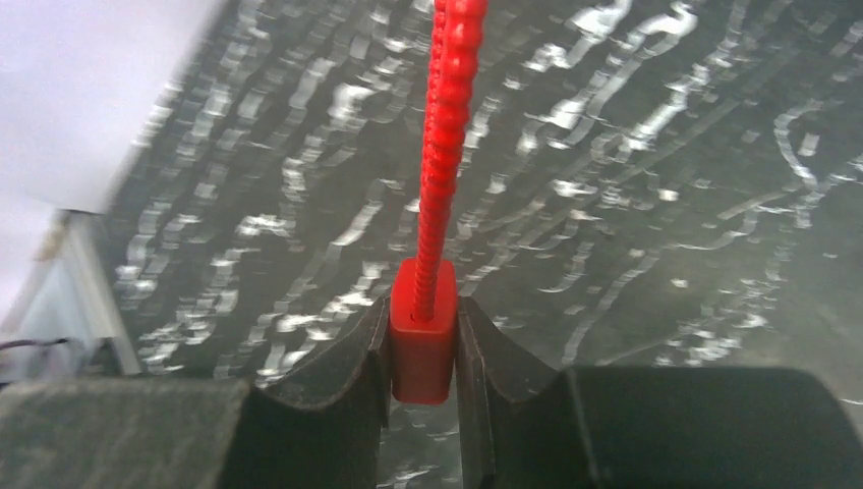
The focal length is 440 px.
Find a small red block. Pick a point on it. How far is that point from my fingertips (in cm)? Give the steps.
Where the fingertips would meet: pixel (426, 305), depth ≈ 14.9 cm
Small red block: pixel (420, 338), depth ≈ 11.7 cm
Forward = object depth − fingertip depth = 11.7 − 14.9 = -3.2 cm
Right of the fingertips ≈ -0.1 cm
Down from the fingertips ≈ 0.5 cm
Straight-line distance = √(forward² + right² + down²) = √((-3.2)² + (-0.1)² + 0.5²) = 3.2 cm
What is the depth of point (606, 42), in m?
0.272
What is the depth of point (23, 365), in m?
0.613
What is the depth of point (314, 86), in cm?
40.0
